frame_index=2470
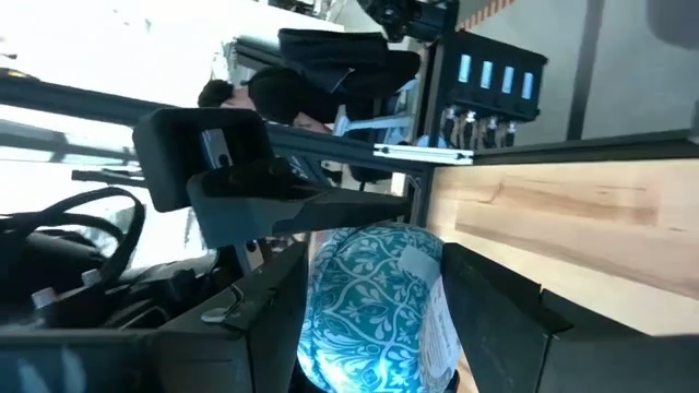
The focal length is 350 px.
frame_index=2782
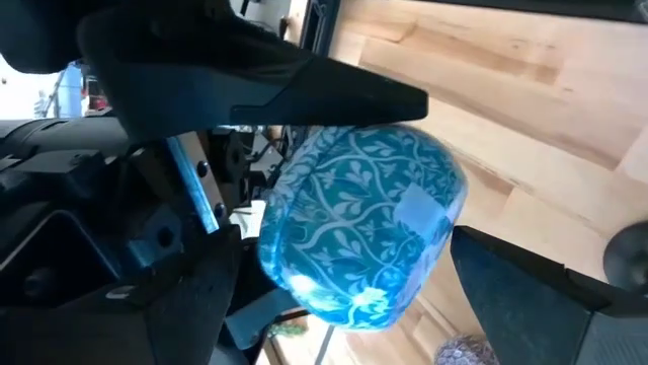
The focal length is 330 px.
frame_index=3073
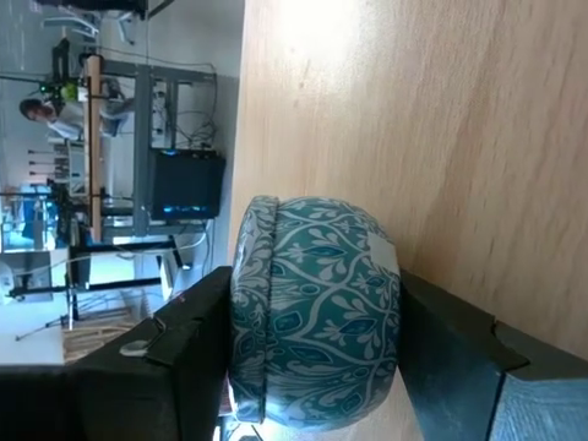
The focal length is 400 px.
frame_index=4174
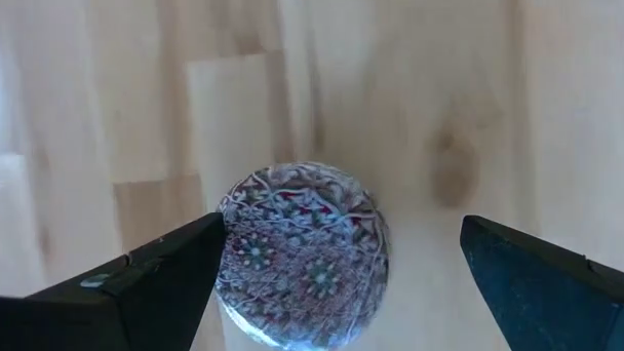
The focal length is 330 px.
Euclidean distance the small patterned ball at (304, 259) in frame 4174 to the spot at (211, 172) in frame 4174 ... 65mm
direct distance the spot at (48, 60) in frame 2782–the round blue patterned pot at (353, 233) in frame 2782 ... 84mm
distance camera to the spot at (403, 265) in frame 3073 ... 111mm
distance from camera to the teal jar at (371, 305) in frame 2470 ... 96mm
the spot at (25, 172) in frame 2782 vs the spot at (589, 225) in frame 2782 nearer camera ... the spot at (25, 172) in frame 2782
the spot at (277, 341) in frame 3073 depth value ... 84mm
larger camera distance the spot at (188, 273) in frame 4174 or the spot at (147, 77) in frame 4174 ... the spot at (147, 77) in frame 4174
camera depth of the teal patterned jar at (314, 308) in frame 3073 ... 85mm
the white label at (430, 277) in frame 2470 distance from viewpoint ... 102mm
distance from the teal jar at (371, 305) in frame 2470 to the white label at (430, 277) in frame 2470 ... 19mm
